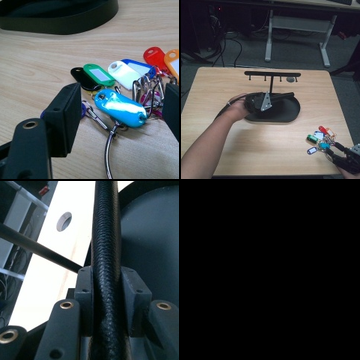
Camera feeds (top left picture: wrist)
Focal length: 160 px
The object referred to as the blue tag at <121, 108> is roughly five centimetres long.
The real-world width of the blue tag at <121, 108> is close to two centimetres.
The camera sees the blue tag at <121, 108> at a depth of fourteen centimetres.
